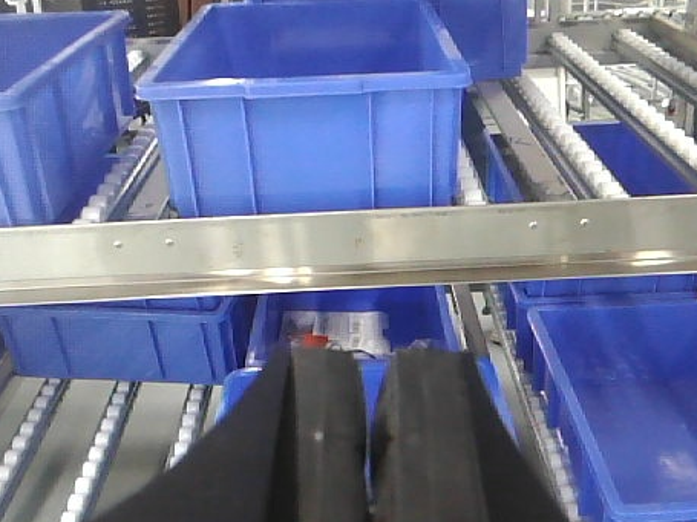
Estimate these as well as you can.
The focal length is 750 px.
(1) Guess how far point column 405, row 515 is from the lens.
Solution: I'd say 8.2 cm.
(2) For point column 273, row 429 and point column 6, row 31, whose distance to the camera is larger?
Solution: It would be point column 6, row 31.
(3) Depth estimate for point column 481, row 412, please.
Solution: I'd estimate 10.1 cm.
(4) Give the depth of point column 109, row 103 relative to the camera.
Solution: Its depth is about 105.0 cm.
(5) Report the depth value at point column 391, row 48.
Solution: It's 117.2 cm away.
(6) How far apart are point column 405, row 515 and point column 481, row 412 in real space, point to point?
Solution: I get 2.4 cm.
